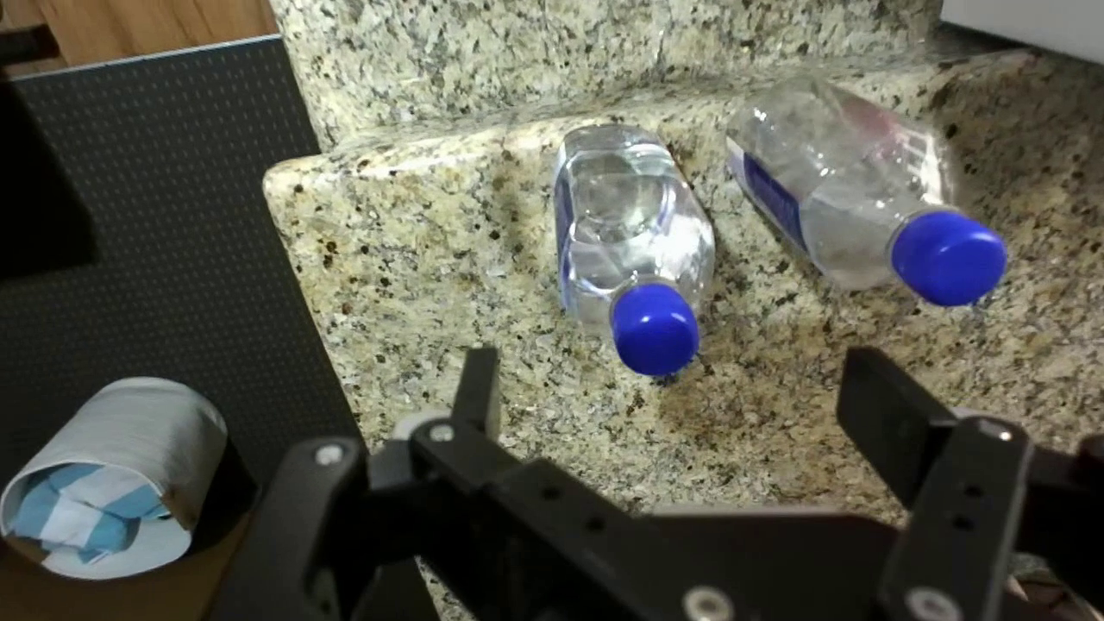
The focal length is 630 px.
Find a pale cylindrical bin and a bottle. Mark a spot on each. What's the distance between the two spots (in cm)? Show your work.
Pale cylindrical bin: pixel (147, 428), depth ≈ 136.1 cm
Bottle: pixel (837, 165), depth ≈ 24.5 cm
Difference across the image ≈ 103.3 cm
Depth difference = 136.1 - 24.5 = 111.6 cm
Total distance = √(difference across the image² + depth difference²) = √(103.3² + 111.6²) = 152.1 cm
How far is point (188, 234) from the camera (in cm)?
130.2
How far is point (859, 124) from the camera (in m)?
0.260
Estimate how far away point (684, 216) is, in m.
0.269
